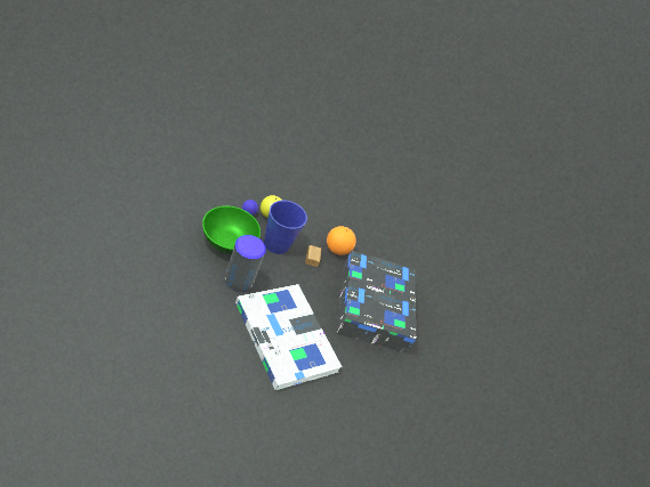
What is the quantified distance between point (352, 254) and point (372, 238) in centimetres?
16.9

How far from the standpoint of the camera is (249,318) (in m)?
1.222

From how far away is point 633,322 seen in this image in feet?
5.440

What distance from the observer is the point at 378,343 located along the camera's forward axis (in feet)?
4.300

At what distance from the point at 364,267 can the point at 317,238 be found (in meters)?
0.166

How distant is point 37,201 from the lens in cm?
127.2

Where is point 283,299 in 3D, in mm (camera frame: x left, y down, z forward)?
(91, 124, 1287)

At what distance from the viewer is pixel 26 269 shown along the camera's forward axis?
3.772ft

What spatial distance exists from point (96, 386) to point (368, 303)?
0.592m

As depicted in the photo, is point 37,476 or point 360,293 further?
point 360,293

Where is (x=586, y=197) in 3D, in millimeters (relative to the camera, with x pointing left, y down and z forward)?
(-858, -148, 2014)

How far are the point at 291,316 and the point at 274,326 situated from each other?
0.167ft

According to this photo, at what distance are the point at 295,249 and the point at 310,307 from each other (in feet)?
0.623

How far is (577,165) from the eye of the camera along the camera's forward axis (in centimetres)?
213.8

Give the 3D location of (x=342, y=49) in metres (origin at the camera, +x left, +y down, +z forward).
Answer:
(-0.060, -0.705, 2.175)

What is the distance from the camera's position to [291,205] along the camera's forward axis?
138.4 cm

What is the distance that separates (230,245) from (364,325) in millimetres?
365

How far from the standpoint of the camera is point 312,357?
1210 mm

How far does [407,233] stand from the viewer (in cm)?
160.5
